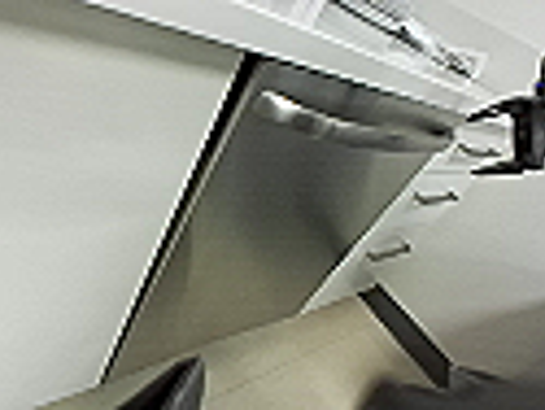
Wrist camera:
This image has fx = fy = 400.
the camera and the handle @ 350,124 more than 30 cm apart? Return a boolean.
True
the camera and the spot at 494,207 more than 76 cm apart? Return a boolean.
True
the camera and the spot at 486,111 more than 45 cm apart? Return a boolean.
True
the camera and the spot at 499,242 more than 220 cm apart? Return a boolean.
False
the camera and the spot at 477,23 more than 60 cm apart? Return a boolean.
True
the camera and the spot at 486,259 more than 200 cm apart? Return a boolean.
False
